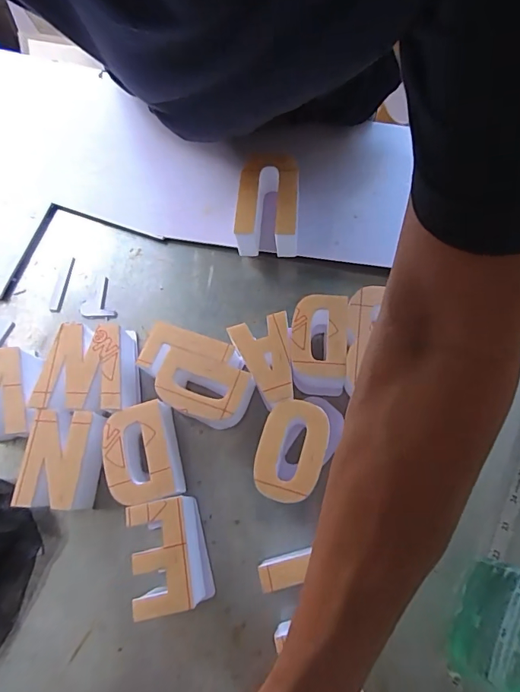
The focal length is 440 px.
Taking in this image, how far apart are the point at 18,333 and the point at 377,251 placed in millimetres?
420

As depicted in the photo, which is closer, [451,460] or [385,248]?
[451,460]

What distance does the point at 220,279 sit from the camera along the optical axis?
0.49m

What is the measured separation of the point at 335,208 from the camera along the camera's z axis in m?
0.56

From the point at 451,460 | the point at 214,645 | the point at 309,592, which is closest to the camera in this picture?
the point at 451,460

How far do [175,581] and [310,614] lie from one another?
0.488ft

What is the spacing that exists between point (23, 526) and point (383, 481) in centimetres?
34.6

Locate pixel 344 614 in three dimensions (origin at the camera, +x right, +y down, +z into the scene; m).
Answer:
(0.045, 0.139, 0.234)

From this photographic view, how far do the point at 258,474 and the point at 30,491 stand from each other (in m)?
0.19

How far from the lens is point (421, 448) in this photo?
206mm

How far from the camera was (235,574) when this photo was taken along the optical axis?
1.301 feet

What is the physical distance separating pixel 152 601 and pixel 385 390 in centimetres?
26.6

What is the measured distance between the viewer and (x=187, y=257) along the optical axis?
504 millimetres

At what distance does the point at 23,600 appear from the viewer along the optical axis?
40.5 cm

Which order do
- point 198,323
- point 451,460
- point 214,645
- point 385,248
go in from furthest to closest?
point 385,248 → point 198,323 → point 214,645 → point 451,460

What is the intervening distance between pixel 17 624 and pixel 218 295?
34.4 centimetres

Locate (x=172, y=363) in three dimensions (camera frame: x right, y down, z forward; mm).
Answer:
(-80, 14, 419)

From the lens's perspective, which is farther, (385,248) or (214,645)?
(385,248)

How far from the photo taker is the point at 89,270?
0.51 meters

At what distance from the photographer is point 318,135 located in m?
0.55

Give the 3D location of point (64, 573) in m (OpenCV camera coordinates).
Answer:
(-0.172, 0.201, 0.416)

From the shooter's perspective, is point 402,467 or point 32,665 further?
point 32,665

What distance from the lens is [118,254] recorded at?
0.52 meters
